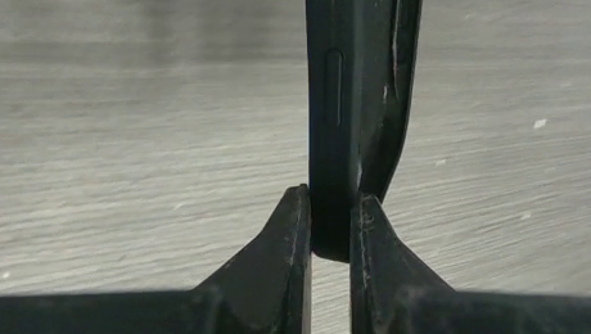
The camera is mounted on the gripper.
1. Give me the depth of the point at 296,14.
Depth: 22.5 cm.
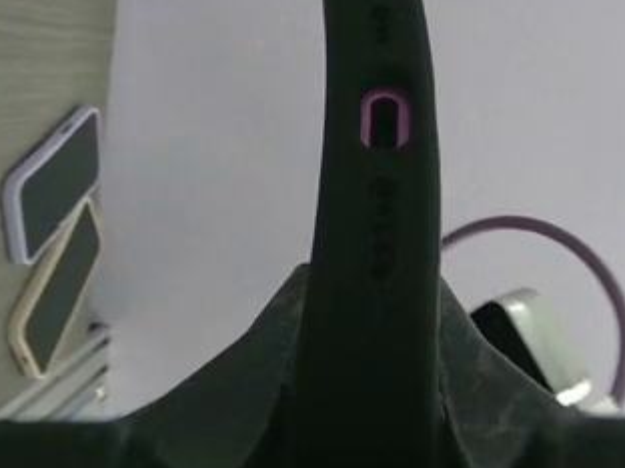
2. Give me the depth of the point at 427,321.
Depth: 8.6 cm.
